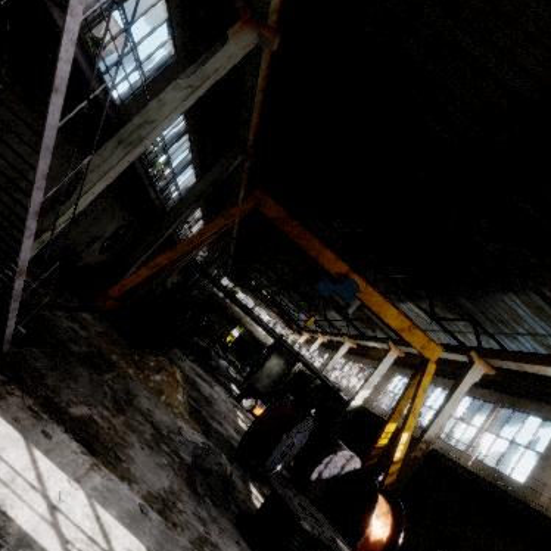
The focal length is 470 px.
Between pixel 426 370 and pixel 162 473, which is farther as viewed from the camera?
pixel 426 370

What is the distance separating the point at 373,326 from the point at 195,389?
62.9ft

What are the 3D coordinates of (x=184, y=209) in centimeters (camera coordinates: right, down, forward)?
(-329, -251, 1737)

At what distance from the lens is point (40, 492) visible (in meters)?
5.01

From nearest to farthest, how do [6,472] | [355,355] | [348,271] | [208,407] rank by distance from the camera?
[6,472] < [208,407] < [348,271] < [355,355]

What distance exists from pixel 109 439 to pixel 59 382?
1.31m

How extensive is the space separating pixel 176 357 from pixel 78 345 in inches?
421

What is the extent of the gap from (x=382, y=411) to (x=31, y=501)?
27.9m

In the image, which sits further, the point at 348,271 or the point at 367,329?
the point at 367,329

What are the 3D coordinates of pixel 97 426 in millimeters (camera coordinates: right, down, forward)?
(-2697, 2261, 7628)

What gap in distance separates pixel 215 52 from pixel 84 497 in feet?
27.6

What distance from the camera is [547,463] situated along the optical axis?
1621cm

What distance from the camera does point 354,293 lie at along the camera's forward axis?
17.7 m

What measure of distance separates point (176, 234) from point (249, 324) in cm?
4715

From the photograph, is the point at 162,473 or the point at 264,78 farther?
the point at 264,78

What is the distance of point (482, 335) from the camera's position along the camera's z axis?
21.2 meters

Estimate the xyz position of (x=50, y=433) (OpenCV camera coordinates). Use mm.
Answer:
(-2778, 1927, 6231)

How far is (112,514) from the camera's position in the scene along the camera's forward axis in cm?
573

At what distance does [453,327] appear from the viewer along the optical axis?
23260 mm

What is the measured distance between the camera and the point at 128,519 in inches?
234

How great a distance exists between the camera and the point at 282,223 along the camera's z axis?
697 inches

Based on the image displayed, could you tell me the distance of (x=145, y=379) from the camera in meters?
12.4

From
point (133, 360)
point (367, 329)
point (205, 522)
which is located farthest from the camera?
point (367, 329)
